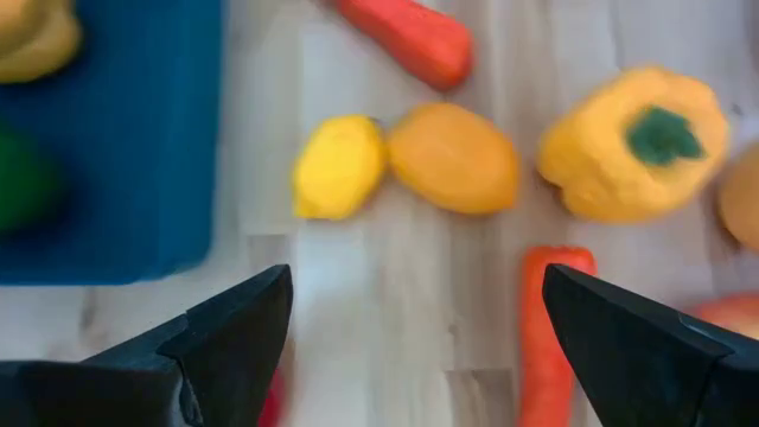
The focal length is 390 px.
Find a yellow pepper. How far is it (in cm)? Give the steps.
Position in the image: (631, 154)
Opposite edges: (595, 92), (682, 205)
Size in the image = sqrt((682 - 595)^2 + (205 - 92)^2) = 143 px
Physical size ≈ 6.8 cm
Depth = focal length * physical size / size in the image = 390 * 6.8 / 143 = 18.5 cm
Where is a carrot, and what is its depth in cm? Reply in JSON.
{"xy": [547, 369], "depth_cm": 19.9}
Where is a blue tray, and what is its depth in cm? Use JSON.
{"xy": [120, 116], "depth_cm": 25.4}
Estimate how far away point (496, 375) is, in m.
0.230
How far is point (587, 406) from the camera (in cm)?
22.8
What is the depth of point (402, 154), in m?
0.208
